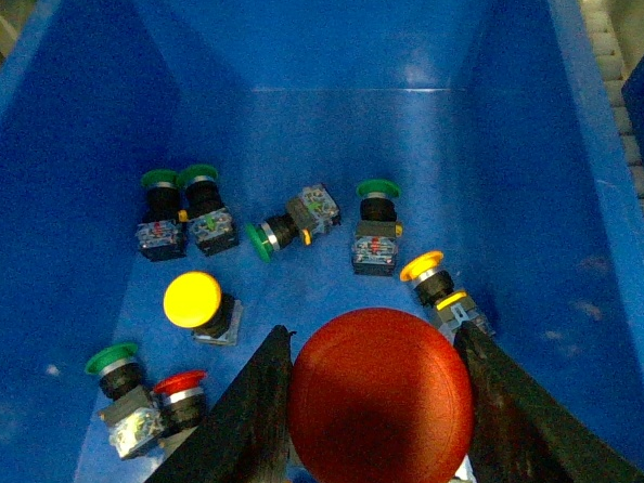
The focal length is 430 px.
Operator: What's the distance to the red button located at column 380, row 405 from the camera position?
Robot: Roughly 0.084 m.
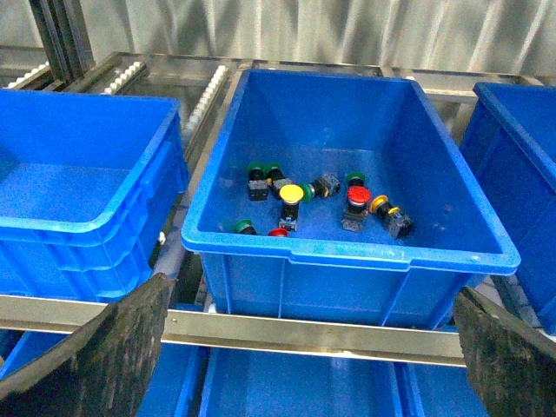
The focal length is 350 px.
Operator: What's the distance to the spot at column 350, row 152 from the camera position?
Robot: Roughly 0.795 m.
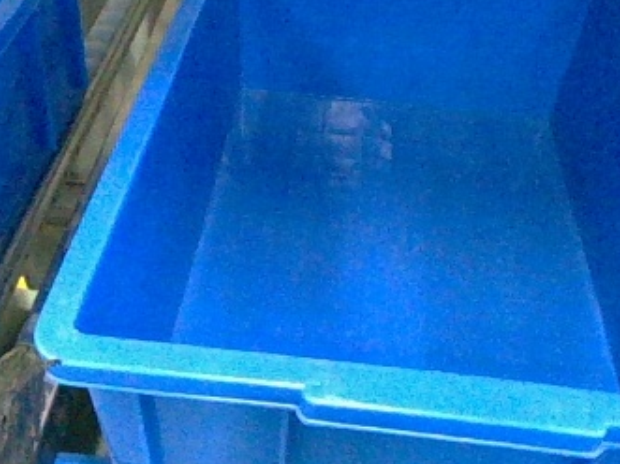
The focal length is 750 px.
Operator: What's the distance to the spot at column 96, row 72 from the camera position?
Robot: Roughly 0.674 m.
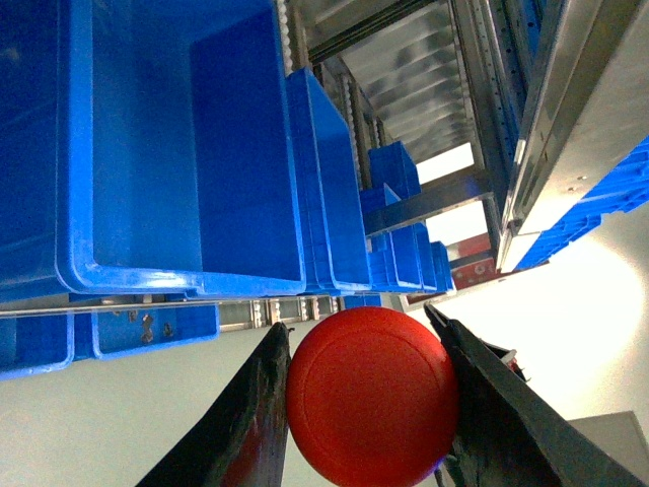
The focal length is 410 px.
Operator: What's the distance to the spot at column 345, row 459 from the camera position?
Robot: Roughly 0.082 m.
